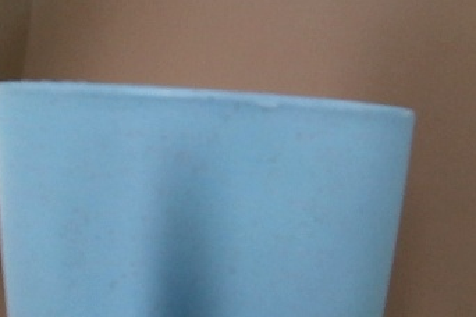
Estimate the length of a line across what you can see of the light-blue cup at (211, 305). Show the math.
Real span ≈ 6.1 cm
Edges: (7, 305), (383, 305)
Apparent span = 383 - 7 = 376 px
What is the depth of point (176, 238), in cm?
7.0
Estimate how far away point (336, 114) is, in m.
0.072
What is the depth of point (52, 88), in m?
0.069
